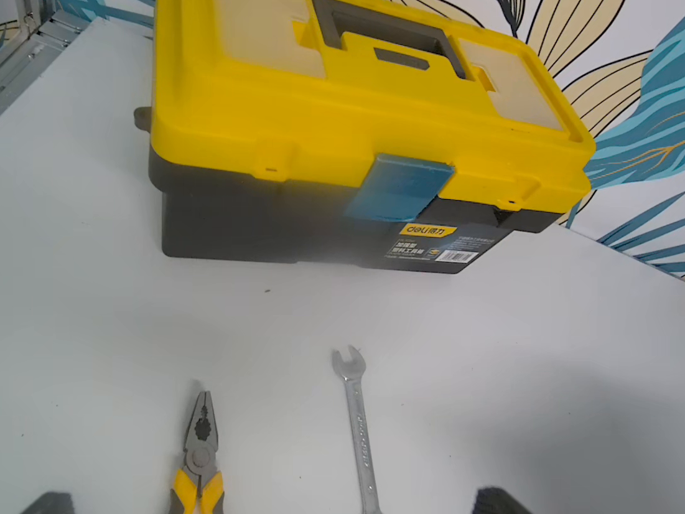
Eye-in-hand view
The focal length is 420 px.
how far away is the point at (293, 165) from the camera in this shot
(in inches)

11 in

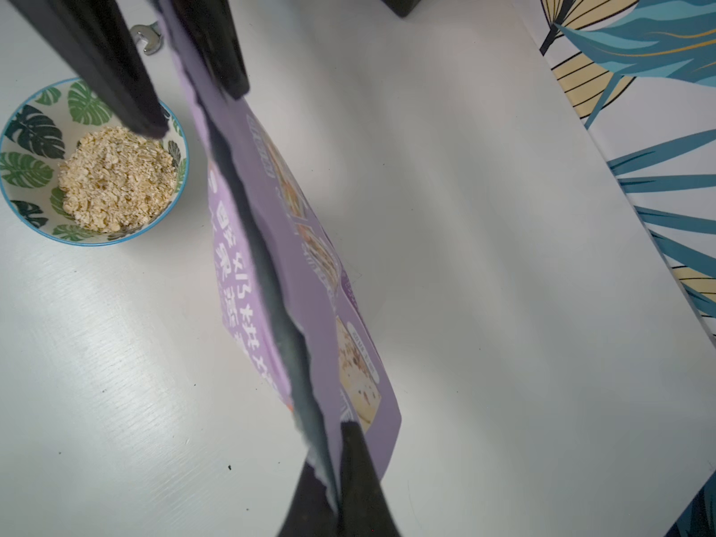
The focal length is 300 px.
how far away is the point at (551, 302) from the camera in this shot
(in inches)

14 in

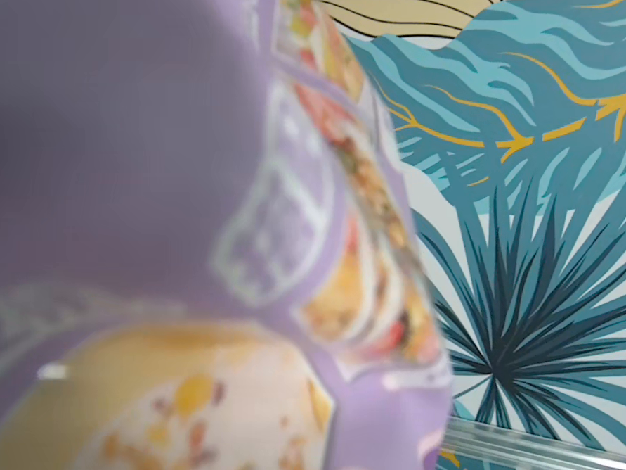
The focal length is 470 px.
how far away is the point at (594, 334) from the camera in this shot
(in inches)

24 in

